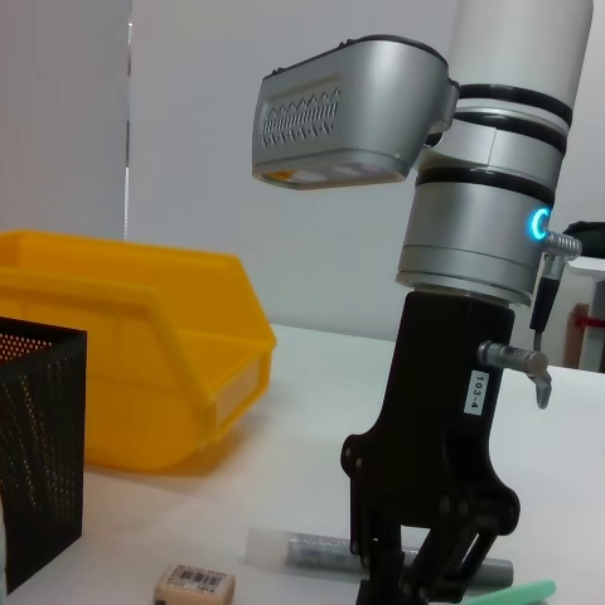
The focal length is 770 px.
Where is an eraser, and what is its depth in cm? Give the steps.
Location: (183, 585)
Endpoints: (158, 584), (233, 584)
Size in the image = 233 - 158 = 75 px
True size: about 3.3 cm
Distance from the camera = focal length * true size / size in the image = 770 * 3.3 / 75 = 33.9 cm
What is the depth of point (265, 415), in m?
0.574
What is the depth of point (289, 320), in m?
0.856
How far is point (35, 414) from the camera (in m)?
0.340
